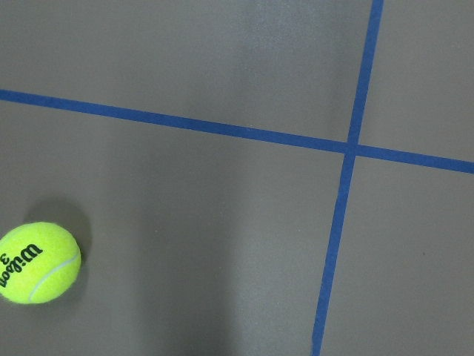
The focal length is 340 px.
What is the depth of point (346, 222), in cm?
31.6
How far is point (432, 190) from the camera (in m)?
0.310
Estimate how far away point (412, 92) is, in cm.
30.7
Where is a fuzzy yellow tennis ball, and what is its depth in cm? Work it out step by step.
Position in the image: (38, 263)
Opposite edges: (41, 222), (41, 303)
Span in pixels = 303 - 222 = 81 px
Physical span ≈ 6.7 cm
Distance = focal length × physical span / span in pixels = 340 × 6.7 / 81 = 28.1 cm
